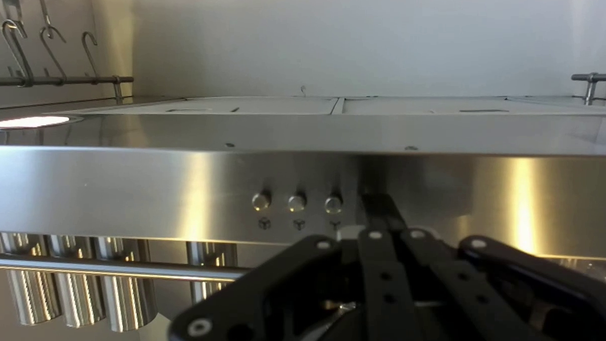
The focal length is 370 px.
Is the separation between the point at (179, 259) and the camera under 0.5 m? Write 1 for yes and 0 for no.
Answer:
1
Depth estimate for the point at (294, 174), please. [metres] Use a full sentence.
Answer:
Along the camera's viewing axis, the point at (294, 174) is 0.180 m out.
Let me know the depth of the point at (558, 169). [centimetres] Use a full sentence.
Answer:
From the lens, the point at (558, 169) is about 16.6 cm away.
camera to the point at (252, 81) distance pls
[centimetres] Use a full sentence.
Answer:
Relative to the camera, the point at (252, 81) sits at a depth of 66.1 cm.
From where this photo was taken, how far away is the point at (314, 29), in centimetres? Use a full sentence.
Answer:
The point at (314, 29) is at a depth of 63.0 cm.
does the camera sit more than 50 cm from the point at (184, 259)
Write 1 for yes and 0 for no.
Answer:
0
